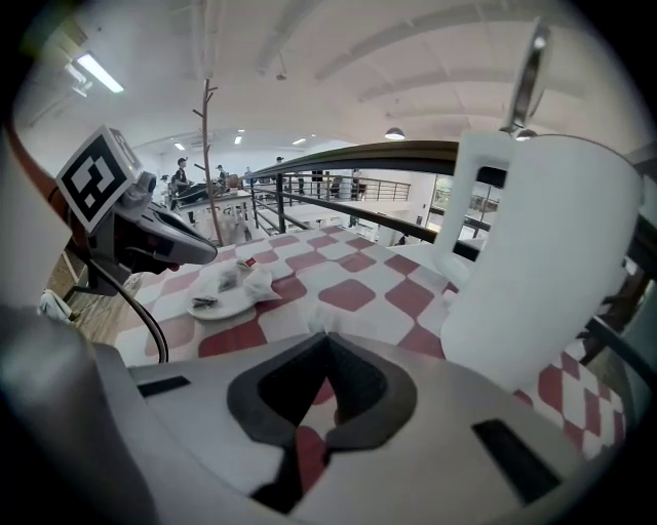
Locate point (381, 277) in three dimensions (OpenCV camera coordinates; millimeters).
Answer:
(100, 36, 287)

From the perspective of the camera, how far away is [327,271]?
0.983 feet

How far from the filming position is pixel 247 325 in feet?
0.589

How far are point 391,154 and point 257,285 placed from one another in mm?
463

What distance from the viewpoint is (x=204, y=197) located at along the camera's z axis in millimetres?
1467

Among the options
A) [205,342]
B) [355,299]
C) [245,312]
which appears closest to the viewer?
[205,342]

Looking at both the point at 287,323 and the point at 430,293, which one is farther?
the point at 430,293

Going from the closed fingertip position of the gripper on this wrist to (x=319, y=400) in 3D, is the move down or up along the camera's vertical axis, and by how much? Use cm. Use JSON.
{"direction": "down", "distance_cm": 8.5}

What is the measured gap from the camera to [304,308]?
21.4 centimetres

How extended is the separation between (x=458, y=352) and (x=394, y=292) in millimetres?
135

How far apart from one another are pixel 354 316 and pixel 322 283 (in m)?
0.085

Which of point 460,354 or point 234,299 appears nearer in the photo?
point 460,354

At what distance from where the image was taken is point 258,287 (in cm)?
21.3

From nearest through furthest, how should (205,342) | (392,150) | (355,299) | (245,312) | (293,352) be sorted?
(293,352) < (205,342) < (245,312) < (355,299) < (392,150)

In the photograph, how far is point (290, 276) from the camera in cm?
28.0

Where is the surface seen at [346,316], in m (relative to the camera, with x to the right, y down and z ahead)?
(0.024, 0.080, 0.204)

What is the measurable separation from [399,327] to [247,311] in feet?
0.696

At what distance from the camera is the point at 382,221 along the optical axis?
1.618 ft

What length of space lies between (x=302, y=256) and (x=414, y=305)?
0.245 meters

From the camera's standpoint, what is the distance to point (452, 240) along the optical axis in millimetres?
156

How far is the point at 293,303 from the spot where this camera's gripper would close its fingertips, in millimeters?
125

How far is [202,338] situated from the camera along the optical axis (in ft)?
0.494

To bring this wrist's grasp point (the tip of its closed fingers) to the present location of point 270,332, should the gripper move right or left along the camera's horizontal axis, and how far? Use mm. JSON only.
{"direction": "left", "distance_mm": 66}

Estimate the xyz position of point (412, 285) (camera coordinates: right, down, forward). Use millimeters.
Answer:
(155, 50, 265)

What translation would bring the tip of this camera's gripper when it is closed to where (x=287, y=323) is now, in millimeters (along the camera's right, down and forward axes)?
(-47, 32, 83)

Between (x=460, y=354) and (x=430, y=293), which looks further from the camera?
(x=430, y=293)

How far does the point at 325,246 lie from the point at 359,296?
194 mm
